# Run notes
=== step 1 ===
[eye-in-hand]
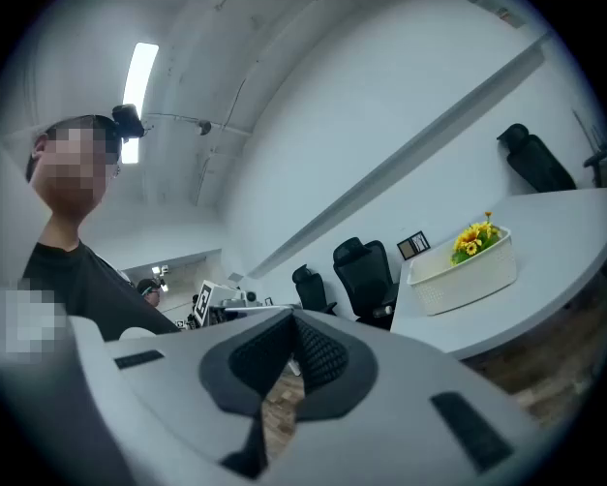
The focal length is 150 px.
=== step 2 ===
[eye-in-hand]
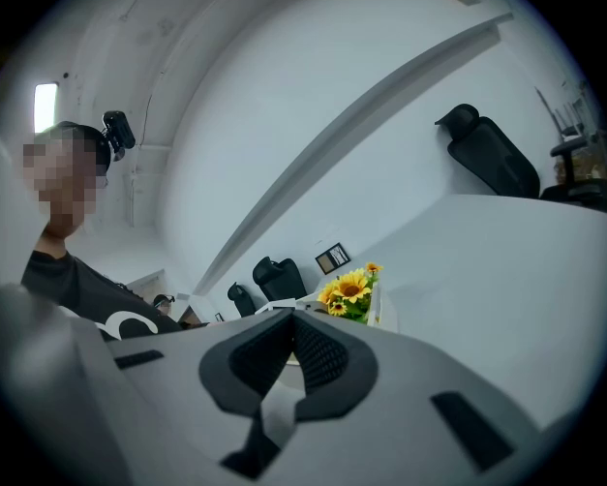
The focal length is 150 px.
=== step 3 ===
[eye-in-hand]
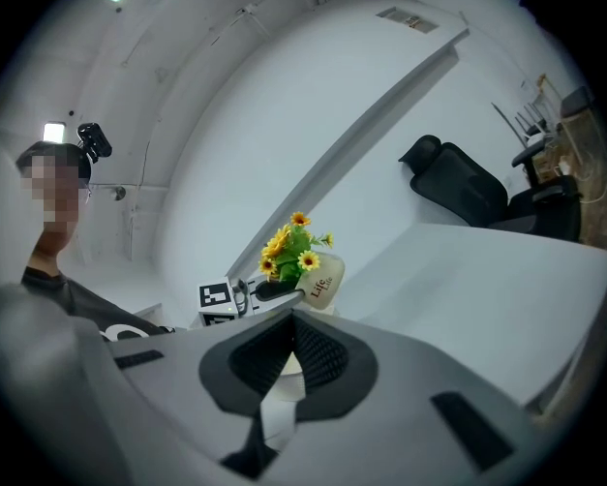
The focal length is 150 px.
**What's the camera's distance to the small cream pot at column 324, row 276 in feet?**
0.9 feet

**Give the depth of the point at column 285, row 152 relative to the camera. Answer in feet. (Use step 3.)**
2.8 feet

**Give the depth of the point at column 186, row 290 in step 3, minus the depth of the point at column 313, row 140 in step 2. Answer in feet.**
2.7 feet

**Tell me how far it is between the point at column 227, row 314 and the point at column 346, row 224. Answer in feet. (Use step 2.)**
6.2 feet

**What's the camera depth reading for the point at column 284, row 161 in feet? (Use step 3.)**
2.9 feet

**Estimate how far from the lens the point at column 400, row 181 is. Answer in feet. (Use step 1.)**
3.0 feet

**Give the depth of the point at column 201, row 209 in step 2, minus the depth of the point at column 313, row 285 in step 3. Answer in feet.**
3.0 feet

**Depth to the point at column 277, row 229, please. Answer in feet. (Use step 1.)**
5.1 feet

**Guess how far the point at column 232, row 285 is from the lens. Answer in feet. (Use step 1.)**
8.1 feet

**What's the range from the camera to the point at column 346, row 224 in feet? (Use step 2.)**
2.9 feet

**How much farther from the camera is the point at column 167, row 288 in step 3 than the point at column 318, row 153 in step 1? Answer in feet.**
2.0 feet

